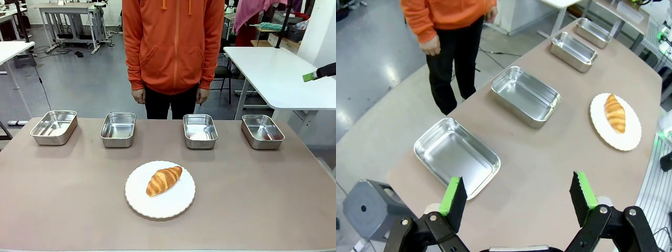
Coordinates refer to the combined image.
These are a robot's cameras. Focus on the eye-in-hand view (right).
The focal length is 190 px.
Is the spot at (x=348, y=80) more remote from the camera than the plate at pixel (x=630, y=143)?
A. No
B. Yes
B
How far is the plate at pixel (x=630, y=143) from the croissant at pixel (x=614, y=112)?
A. 118 millimetres
B. 306 millimetres
C. 190 millimetres
A
Could you estimate how far the spot at (x=393, y=11) is from the camera?
A. 2301 millimetres
B. 1562 millimetres
A
